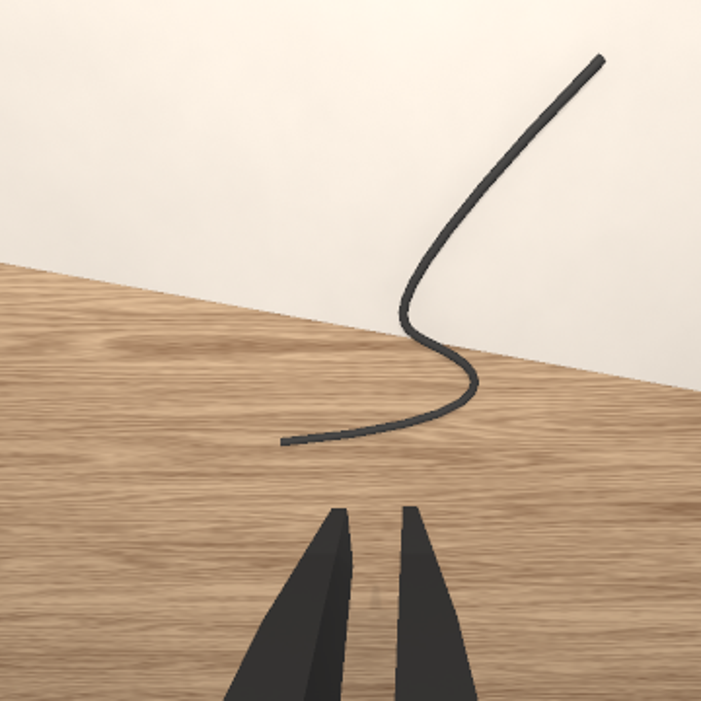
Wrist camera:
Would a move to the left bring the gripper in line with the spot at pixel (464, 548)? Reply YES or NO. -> NO
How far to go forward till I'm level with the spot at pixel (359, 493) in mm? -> 190
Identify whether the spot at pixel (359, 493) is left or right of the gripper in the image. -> left
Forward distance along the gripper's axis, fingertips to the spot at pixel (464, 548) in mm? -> 188
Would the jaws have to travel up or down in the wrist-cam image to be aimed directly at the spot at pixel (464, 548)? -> down
